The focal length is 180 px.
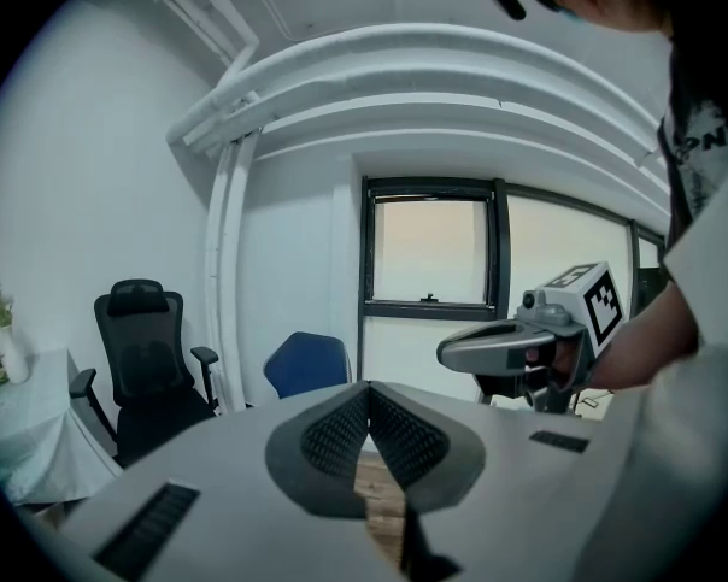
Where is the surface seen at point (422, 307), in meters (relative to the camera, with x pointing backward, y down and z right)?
(-1.125, 0.108, 0.372)

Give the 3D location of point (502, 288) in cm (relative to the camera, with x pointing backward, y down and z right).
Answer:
(-96.5, -1.4, 84.9)

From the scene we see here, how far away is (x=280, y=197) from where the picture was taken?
1009 millimetres

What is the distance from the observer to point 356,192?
3.309ft

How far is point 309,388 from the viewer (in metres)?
0.751

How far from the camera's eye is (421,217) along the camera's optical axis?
115.8 centimetres

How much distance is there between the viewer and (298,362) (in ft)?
2.576

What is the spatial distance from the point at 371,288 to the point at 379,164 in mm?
797

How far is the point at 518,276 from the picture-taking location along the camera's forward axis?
1.007 m

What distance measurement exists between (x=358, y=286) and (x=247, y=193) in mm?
1035

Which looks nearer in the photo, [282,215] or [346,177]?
[346,177]

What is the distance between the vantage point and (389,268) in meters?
1.227

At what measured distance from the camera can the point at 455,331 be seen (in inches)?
44.08

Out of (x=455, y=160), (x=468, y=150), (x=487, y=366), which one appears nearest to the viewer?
(x=487, y=366)

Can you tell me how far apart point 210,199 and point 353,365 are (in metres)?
1.663

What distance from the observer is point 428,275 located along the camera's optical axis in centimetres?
117.4

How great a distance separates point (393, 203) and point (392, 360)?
1109mm

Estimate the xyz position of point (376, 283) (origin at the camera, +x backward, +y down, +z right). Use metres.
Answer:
(-1.254, -0.050, 0.088)

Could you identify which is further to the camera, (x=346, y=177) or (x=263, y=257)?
(x=263, y=257)

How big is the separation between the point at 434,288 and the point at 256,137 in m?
1.533

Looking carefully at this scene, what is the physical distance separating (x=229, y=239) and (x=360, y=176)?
0.891 meters

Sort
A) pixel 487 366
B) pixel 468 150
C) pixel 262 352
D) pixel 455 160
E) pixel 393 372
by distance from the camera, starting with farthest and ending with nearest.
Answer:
1. pixel 393 372
2. pixel 262 352
3. pixel 455 160
4. pixel 468 150
5. pixel 487 366
